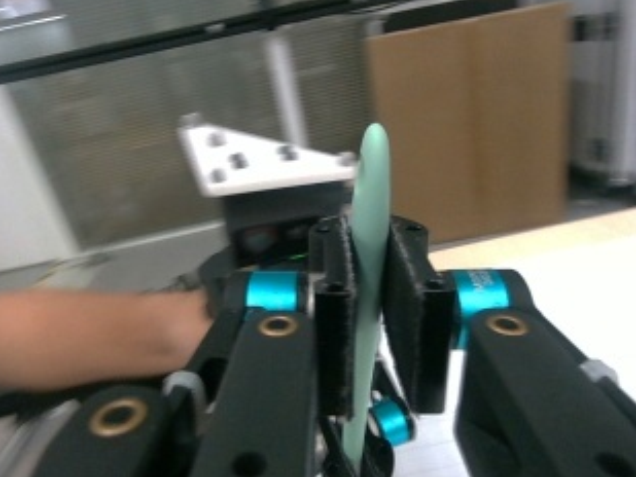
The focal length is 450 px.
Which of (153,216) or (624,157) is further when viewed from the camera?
(153,216)

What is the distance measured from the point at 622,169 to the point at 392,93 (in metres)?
1.026

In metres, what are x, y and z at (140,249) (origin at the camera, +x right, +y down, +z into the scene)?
(-1.024, 0.066, 2.587)

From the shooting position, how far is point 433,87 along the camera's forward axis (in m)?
1.717

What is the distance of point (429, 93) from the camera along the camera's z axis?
1726mm

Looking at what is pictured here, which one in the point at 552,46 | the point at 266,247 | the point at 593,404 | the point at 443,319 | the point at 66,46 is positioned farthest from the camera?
the point at 66,46

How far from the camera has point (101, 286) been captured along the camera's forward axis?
2214 millimetres

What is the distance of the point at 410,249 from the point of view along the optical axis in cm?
9.4

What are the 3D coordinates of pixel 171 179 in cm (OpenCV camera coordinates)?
(-84.0, -33.7, 257.2)

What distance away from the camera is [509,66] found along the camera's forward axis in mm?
1694

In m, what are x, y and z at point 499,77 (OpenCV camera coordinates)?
(0.694, -0.620, 1.705)

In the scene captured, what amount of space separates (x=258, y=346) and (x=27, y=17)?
2792 millimetres

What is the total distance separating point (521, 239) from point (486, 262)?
7.6 cm

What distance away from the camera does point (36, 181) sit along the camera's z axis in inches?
98.96

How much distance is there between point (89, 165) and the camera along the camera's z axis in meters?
2.511

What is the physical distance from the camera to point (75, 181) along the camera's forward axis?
254.1cm

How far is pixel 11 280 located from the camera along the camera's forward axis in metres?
2.547

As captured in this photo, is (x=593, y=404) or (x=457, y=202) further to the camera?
(x=457, y=202)

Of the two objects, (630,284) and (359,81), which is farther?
(359,81)

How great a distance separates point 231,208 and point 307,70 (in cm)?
229.5

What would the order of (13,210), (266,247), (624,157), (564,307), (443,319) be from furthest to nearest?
(13,210) → (624,157) → (564,307) → (266,247) → (443,319)

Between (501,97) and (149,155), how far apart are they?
6.034 feet

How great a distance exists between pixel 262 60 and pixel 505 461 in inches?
99.51
